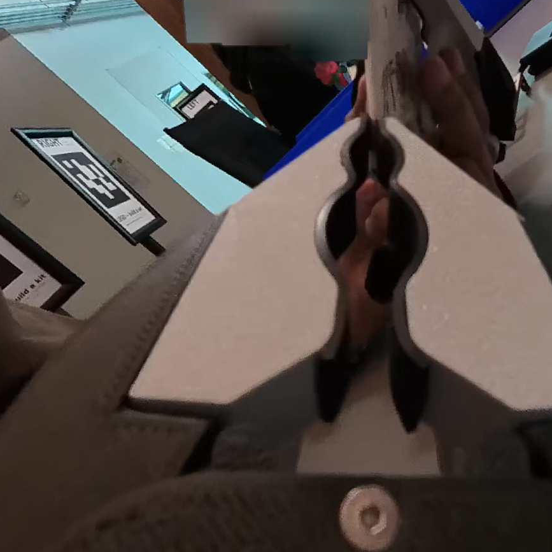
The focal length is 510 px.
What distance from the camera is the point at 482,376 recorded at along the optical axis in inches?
2.66

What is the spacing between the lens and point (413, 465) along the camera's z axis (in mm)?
223

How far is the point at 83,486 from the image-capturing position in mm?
67

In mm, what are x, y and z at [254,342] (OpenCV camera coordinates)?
(-2, 8, 77)

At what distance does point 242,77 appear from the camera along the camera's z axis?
67.90 inches

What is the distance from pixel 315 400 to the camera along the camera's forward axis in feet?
0.26

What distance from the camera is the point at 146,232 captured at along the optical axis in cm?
118.9

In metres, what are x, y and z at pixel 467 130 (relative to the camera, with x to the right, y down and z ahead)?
(0.085, -0.064, 0.207)

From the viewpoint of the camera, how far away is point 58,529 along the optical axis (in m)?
0.07

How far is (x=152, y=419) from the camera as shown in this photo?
0.07m

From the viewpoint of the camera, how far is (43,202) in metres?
4.76
